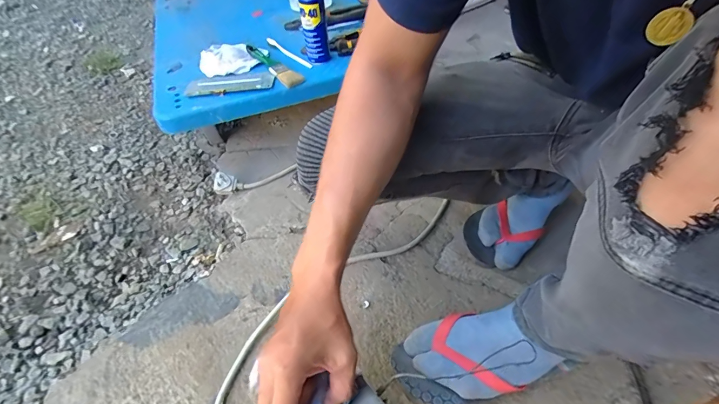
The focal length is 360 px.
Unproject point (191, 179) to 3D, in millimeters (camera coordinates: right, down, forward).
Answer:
(-390, -52, 827)

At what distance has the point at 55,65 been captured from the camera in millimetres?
1143

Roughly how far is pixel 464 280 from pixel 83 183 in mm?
848

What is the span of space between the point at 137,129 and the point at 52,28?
2.586 ft

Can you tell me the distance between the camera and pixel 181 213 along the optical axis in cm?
75.8

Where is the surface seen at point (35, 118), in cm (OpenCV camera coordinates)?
(-87.6, -22.8, 96.4)

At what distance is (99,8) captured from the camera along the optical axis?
58.80 inches

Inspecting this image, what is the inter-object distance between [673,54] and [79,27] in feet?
5.72

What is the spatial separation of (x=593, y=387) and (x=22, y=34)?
1.96 metres

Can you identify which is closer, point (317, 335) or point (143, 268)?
point (317, 335)

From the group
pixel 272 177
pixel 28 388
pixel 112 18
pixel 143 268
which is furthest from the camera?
pixel 112 18

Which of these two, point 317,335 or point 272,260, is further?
point 272,260

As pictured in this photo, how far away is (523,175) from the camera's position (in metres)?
0.57

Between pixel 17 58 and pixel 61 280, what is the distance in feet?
3.23

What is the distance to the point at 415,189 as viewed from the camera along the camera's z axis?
1.692 ft

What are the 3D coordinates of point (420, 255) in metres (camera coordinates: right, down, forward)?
(0.113, 0.099, 0.663)

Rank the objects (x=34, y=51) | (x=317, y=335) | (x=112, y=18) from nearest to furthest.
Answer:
(x=317, y=335), (x=34, y=51), (x=112, y=18)

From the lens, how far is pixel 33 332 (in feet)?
1.87

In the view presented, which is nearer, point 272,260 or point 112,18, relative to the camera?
point 272,260

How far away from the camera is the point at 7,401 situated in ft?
1.65

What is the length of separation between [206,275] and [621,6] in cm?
65.6

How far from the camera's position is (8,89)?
103.1 centimetres

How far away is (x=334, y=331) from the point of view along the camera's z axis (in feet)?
1.18
